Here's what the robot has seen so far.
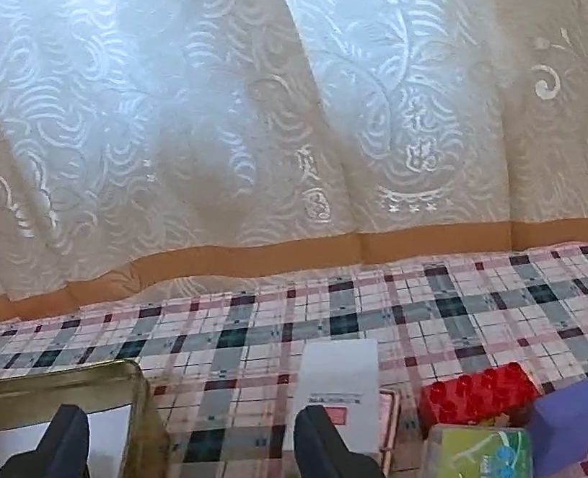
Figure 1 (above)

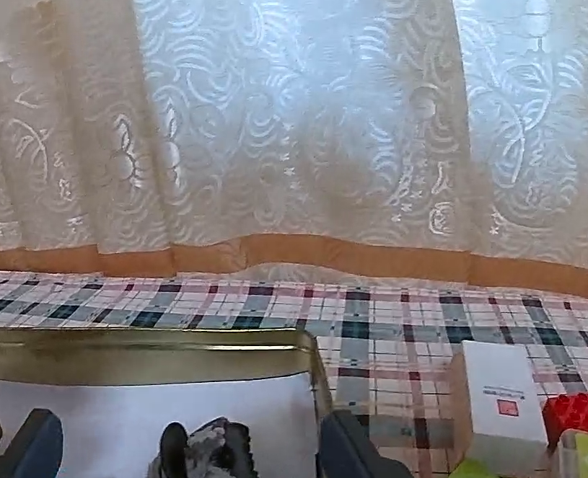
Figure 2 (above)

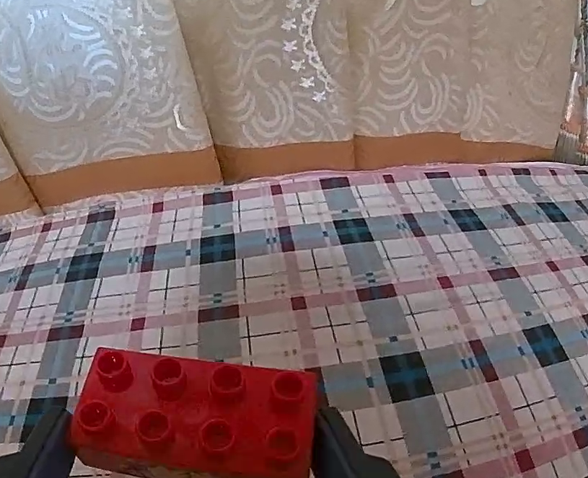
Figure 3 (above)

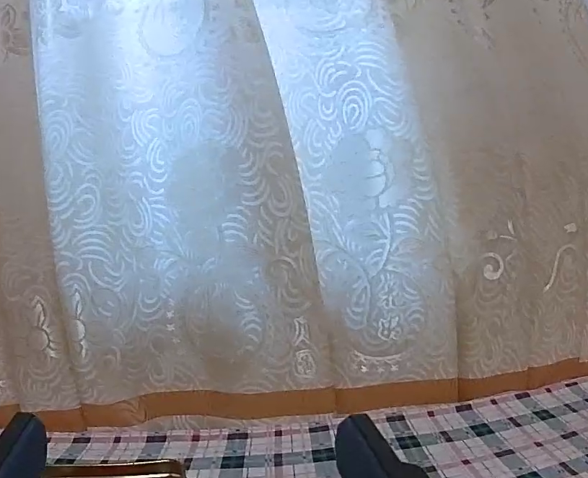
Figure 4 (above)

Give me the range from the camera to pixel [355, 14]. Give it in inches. About 17.1 inches from the camera.
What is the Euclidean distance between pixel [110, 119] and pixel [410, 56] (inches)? They're about 13.4 inches apart.
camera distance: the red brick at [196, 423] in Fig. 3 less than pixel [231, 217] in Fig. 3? Yes.
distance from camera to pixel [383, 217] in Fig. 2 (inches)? Its depth is about 15.4 inches.
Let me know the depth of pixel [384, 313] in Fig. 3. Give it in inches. It's 8.7 inches away.
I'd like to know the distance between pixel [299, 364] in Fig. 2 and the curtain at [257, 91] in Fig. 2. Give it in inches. That's roughly 9.8 inches.
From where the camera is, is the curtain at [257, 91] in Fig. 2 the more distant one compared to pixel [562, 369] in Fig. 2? Yes.
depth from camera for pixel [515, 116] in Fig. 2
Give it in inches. Roughly 13.3 inches.
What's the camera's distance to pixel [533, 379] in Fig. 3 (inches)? Depth: 7.4 inches.
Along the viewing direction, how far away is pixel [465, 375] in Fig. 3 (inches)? 7.5 inches, roughly.
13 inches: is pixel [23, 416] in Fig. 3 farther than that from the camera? No.
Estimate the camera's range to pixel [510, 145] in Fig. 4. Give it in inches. The depth is 18.2 inches.
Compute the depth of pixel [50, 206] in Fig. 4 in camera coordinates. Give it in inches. Approximately 15.8 inches.
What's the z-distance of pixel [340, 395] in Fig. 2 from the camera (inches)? The depth is 10.2 inches.
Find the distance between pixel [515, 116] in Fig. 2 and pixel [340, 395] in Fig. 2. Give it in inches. Just about 10.7 inches.
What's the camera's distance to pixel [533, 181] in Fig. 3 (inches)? About 13.2 inches from the camera.
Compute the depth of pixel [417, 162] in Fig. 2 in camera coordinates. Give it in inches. About 14.4 inches.
